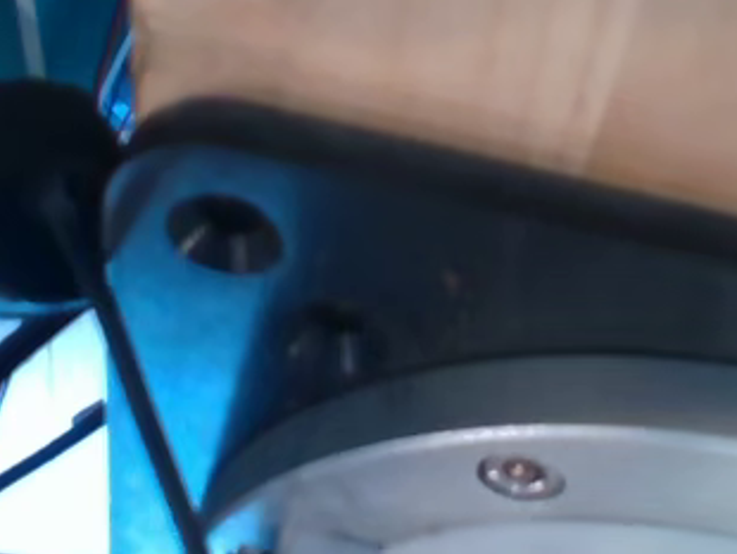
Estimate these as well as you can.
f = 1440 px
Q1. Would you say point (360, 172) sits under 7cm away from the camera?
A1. no

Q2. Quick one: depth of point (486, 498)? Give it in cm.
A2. 14.6

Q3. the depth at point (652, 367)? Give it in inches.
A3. 5.4

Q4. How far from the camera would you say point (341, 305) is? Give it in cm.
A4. 14.3

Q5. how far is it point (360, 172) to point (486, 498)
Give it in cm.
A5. 3.8

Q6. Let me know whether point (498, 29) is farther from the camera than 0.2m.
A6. no

